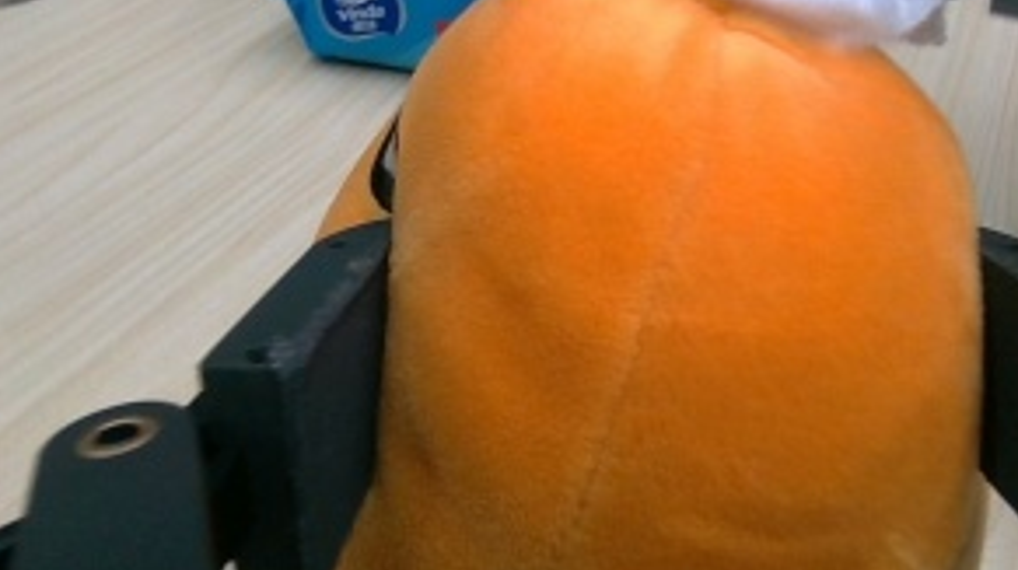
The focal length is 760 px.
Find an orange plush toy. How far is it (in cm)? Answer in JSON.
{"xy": [676, 452], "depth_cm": 6.7}
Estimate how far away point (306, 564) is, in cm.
6.7
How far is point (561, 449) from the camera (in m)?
0.068
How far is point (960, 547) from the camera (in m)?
0.078
